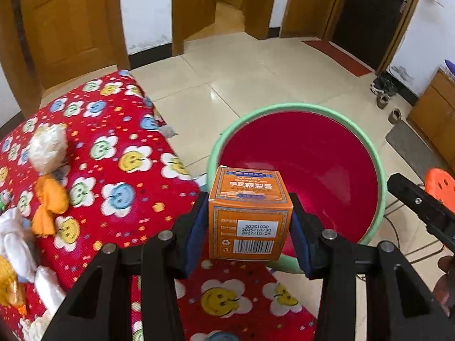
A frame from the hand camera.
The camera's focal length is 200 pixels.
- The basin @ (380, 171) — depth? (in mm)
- 240 mm.
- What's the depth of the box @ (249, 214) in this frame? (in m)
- 0.093 m.
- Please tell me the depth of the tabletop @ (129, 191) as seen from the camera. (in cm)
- 16.3 cm.
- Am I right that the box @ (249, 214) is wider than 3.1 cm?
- Yes.
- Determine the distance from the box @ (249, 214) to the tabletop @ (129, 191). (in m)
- 0.135 m.
